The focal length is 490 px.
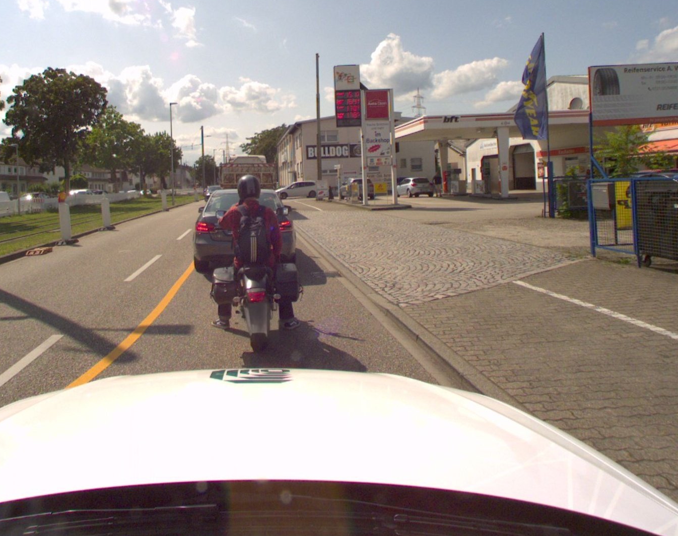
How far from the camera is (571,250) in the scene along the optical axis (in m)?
10.1

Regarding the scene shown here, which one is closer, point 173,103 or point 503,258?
point 503,258

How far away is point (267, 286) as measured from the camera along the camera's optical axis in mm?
4664

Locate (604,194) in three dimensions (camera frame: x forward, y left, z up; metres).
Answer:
(8.71, -4.11, 1.24)

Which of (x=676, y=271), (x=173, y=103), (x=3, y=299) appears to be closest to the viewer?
(x=3, y=299)

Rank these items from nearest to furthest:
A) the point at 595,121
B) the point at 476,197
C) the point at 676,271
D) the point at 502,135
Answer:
1. the point at 676,271
2. the point at 595,121
3. the point at 502,135
4. the point at 476,197

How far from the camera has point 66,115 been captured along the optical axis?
35.3 metres

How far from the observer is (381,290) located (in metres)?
7.12

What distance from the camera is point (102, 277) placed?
7976 millimetres

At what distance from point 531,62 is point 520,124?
2.18 meters

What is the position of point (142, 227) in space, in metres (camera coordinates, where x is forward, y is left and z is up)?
(17.81, 7.62, 1.44)

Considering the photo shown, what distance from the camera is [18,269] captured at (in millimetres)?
9171

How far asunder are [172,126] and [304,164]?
14.8 meters

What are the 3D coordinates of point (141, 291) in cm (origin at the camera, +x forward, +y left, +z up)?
(686, 289, -37)

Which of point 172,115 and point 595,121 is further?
point 172,115

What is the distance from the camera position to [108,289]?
276 inches

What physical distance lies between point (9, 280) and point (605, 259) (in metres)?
10.2

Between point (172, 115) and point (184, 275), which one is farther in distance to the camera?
point (172, 115)

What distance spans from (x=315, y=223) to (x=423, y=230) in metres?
4.87

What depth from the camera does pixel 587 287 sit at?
6977mm

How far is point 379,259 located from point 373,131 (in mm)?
17425

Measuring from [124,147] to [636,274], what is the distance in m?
55.4

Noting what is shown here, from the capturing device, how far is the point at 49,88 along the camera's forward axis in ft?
113
